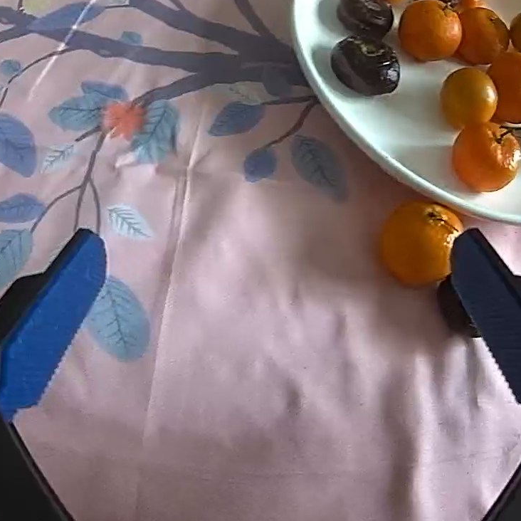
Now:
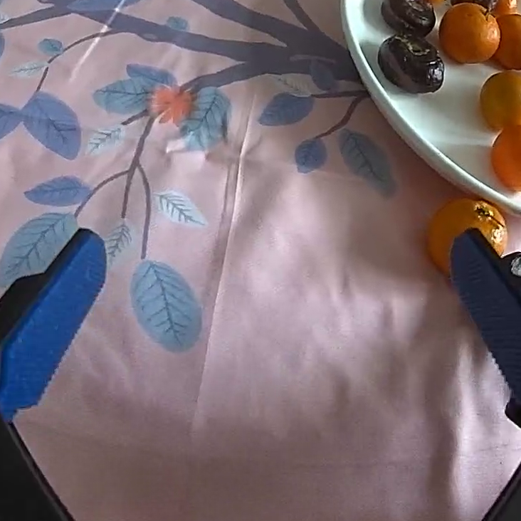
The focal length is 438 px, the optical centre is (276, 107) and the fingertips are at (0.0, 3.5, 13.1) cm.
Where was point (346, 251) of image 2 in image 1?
[296, 260]
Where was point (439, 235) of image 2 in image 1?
[392, 240]
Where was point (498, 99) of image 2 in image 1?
[458, 97]
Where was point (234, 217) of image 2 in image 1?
[182, 229]
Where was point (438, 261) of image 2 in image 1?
[391, 267]
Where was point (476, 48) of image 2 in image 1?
[435, 44]
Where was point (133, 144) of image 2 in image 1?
[85, 160]
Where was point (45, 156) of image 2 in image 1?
[5, 175]
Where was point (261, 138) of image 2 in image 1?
[210, 149]
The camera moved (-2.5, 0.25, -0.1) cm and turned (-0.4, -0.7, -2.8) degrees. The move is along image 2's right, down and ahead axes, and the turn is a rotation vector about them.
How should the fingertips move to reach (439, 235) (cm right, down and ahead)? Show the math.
Same point in image 1: (392, 240)
Lens distortion: too large to triangulate
Depth by eye ≈ 19.2 cm
Right of the camera ≈ 7.8 cm
Down from the camera ≈ 6.1 cm
Offset = (right, down, depth) - fingertips = (7.8, 6.1, 19.2) - (0.0, 3.5, 13.1) = (7.8, 2.6, 6.1) cm
Would the fingertips close on that exact spot? no
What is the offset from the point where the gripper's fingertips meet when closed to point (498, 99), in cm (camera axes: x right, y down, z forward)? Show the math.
Same point in image 1: (458, 97)
Lens distortion: too large to triangulate
Depth by eye ≈ 24.6 cm
Right of the camera ≈ 13.7 cm
Down from the camera ≈ -0.5 cm
Offset = (right, down, depth) - fingertips = (13.7, -0.5, 24.6) - (0.0, 3.5, 13.1) = (13.7, -4.0, 11.5) cm
Would the fingertips close on that exact spot? no
